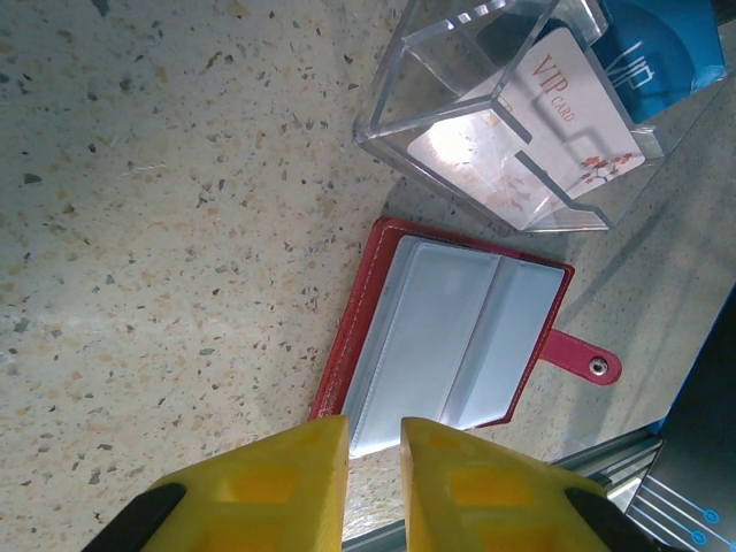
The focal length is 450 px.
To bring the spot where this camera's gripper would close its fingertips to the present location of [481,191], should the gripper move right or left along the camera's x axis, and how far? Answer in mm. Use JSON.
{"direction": "right", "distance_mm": 41}

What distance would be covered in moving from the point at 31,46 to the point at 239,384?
0.106 metres

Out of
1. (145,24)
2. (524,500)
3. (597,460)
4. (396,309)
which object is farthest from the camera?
(597,460)

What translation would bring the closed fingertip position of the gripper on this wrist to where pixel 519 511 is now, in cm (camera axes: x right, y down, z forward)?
(1.8, -0.4, -3.6)

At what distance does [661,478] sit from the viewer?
664mm

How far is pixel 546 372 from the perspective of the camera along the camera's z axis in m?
0.304

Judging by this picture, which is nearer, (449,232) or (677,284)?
(449,232)

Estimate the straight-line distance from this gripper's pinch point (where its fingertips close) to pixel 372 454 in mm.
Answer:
131

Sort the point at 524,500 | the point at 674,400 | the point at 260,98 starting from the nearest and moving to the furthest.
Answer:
the point at 524,500 < the point at 260,98 < the point at 674,400

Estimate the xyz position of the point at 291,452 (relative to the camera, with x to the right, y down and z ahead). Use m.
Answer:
(-0.012, 0.029, 0.073)

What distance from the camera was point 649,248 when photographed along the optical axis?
337mm

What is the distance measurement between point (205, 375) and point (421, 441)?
0.088 m

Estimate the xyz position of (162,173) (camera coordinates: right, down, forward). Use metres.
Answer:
(-0.051, -0.026, 0.111)

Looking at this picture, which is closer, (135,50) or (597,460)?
(135,50)

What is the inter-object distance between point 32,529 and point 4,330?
63 millimetres

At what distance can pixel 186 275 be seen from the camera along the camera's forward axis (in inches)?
4.92

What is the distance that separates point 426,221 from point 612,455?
49.5cm

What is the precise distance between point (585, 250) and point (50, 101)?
10.58 inches

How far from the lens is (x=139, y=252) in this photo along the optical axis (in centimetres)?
11.5

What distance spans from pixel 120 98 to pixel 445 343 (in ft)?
0.494

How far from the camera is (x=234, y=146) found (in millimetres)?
120

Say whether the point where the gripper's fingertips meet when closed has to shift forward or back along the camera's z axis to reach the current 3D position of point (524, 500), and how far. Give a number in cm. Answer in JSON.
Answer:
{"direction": "back", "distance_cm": 3.3}

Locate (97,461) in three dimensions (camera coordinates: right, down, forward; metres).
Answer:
(-0.079, 0.054, 0.128)

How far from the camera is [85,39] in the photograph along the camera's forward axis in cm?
9.3

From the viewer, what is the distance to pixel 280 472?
69 millimetres

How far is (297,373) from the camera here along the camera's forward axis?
0.164m
